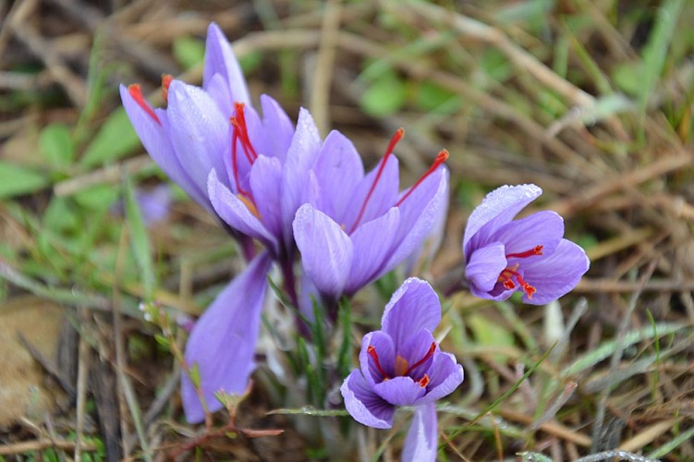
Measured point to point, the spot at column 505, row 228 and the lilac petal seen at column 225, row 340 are 67 mm apart.
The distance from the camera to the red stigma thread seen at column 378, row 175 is 242 mm.
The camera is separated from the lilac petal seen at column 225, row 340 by 255 mm.
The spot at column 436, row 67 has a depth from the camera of 381 mm.
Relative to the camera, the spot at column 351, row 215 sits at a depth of 245 mm.
